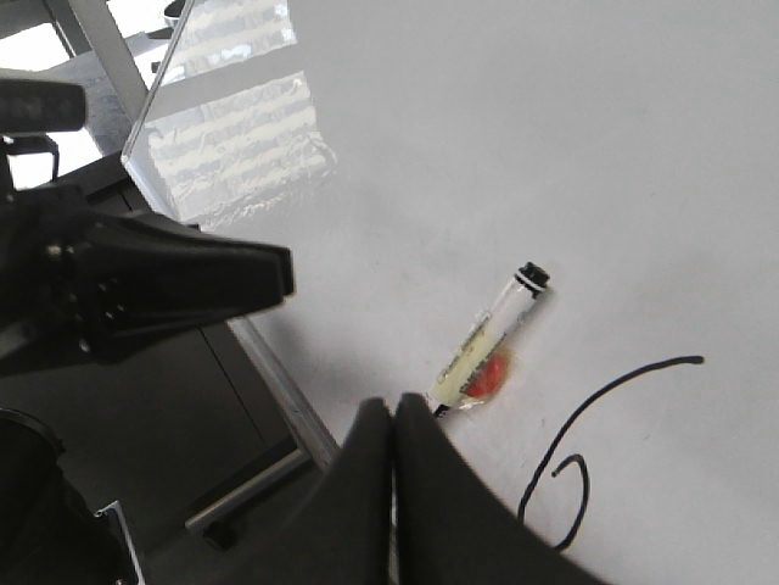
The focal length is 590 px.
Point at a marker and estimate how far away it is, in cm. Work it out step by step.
Position in the image: (477, 368)
Edge pixels: (446, 411), (546, 274)
Size in the image = sqrt((546 - 446)^2 + (411 - 274)^2) = 170 px
Real size: about 8.6 cm
Distance from the camera = focal length * real size / size in the image = 590 * 8.6 / 170 = 29.8 cm
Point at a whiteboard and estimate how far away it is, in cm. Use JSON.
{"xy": [429, 146], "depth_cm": 38.1}
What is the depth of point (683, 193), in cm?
25.4
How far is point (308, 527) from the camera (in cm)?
7.0
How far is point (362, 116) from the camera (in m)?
0.444
